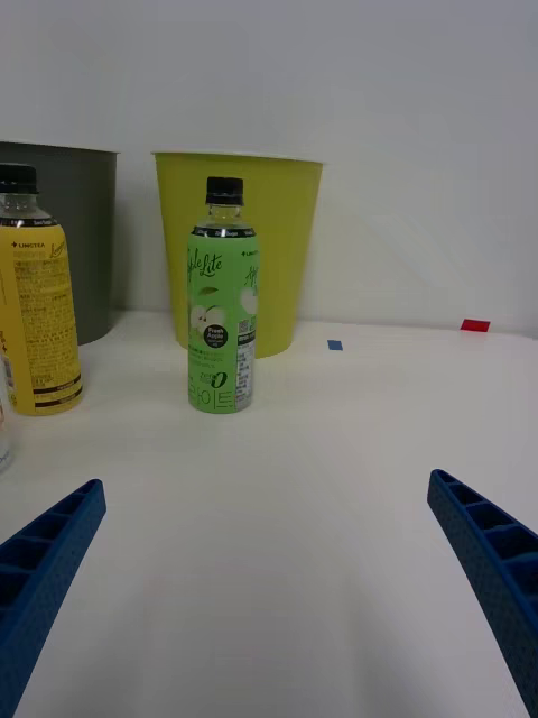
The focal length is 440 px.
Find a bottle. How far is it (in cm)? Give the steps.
Pixel: (223, 263)
Edge pixels: (223, 177), (223, 413)
Apparent span = 413 - 177 = 236 px
Actual span ≈ 20.6 cm
Depth = focal length × actual span / apparent span = 440 × 20.6 / 236 = 38.4 cm
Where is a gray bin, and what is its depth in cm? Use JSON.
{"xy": [83, 193], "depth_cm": 48.8}
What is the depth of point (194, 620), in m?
0.224
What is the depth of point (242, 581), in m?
0.248
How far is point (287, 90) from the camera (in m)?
0.578
